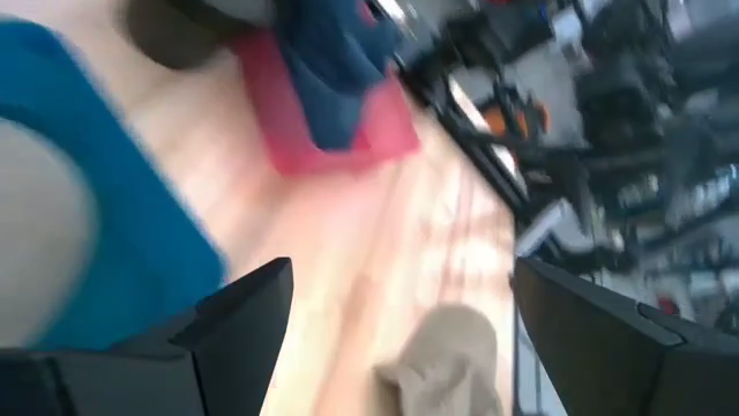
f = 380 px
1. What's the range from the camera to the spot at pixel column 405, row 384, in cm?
34.9
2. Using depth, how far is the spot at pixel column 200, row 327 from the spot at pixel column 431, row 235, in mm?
492
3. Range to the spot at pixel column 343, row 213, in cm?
42.6
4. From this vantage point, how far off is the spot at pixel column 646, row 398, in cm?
6.2
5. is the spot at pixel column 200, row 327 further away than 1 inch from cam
Yes.
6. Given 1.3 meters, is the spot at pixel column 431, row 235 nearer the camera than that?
Yes.
